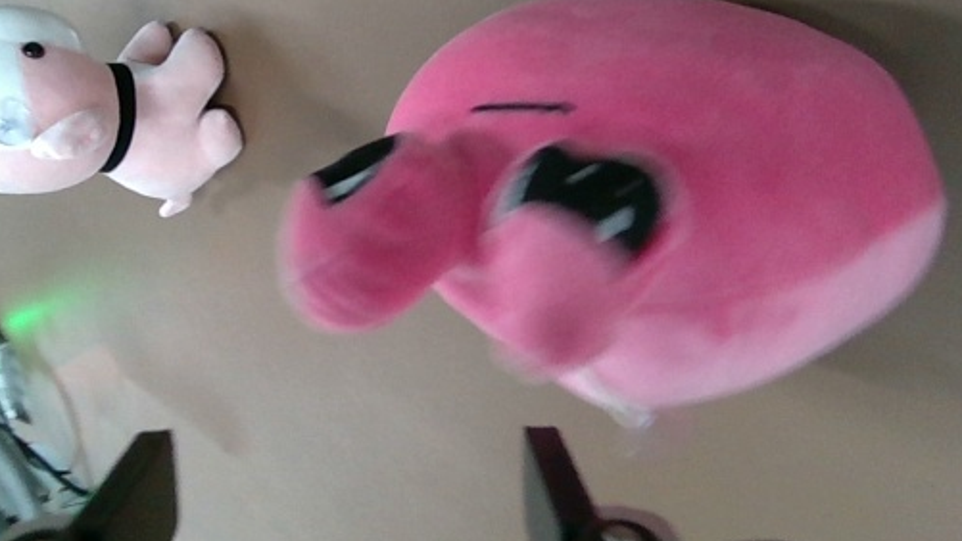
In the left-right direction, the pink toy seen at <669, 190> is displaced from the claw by 7.2 centimeters to the right.
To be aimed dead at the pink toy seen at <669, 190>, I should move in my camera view up.
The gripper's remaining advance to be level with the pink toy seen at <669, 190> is 1.0 centimeters.
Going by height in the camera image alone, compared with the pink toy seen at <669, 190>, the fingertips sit lower.
